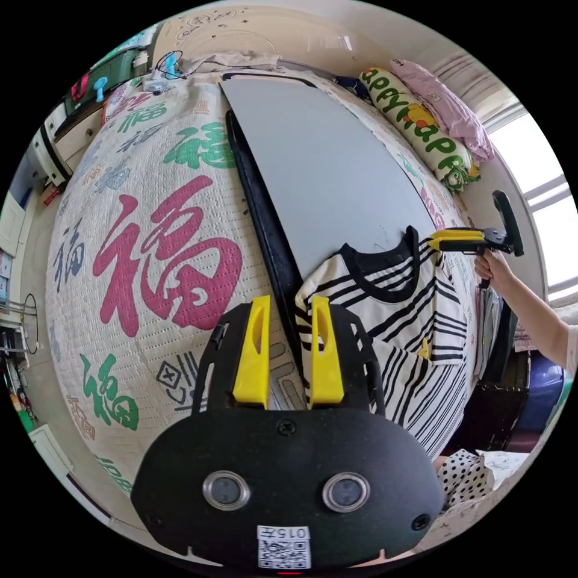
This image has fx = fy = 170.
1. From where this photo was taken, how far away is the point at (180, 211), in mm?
Its depth is about 154 millimetres.
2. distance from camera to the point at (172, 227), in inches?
About 5.9 inches from the camera.
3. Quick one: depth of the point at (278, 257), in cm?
Somewhere near 16.8 centimetres.
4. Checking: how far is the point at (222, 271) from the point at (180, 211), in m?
They're about 0.093 metres apart.
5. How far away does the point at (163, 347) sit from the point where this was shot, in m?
Its depth is about 0.128 metres.
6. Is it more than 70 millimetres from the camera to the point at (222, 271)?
Yes.
